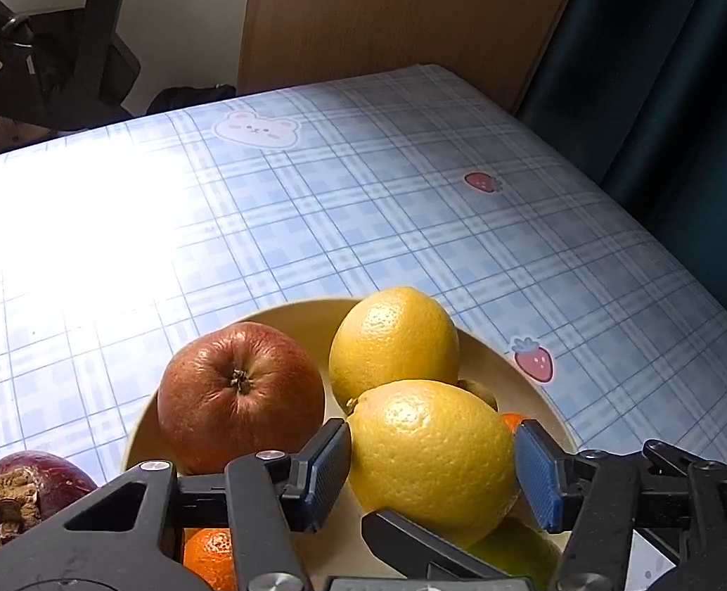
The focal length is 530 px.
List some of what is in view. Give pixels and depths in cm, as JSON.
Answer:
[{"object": "dark purple mangosteen", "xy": [30, 499], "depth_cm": 13.6}, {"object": "table", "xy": [315, 225], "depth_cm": 32.0}, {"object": "bowl", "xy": [514, 386], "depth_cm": 23.9}]

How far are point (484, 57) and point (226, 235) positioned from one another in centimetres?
37.1

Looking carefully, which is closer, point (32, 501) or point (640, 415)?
point (32, 501)

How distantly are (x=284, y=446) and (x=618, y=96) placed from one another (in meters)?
0.512

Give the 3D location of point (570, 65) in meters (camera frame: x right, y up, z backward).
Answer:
(0.221, 0.257, -0.508)

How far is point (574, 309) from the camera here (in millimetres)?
318

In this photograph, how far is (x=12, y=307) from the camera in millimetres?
238

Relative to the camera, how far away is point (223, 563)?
0.500 feet

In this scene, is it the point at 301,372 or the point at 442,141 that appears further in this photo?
the point at 442,141

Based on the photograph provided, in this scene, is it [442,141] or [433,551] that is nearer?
[433,551]

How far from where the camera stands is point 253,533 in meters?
0.075

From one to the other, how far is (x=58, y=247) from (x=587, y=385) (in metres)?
0.318

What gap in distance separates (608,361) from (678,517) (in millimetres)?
233

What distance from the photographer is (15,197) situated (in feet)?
0.948

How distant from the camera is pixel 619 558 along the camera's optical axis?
2.40 inches

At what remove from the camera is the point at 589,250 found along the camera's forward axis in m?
0.363

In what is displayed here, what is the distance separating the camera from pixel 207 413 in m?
0.168

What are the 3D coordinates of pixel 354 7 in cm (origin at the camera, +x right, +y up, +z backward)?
(-1.7, 28.3, -46.5)
